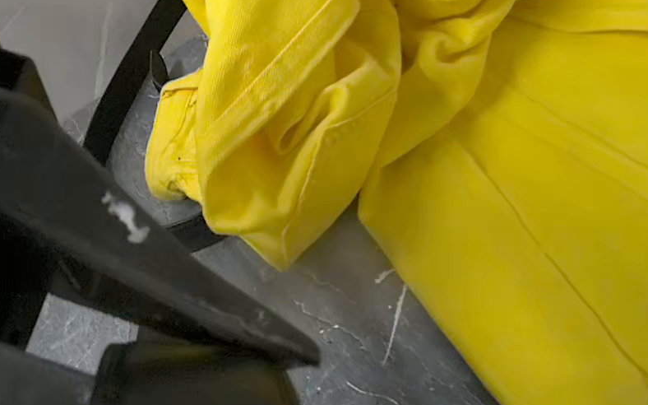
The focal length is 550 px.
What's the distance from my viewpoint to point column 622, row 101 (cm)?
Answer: About 40.5 cm.
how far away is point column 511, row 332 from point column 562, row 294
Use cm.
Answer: About 3.3 cm.
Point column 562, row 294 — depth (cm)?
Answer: About 33.8 cm.
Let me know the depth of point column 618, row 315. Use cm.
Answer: About 32.4 cm.
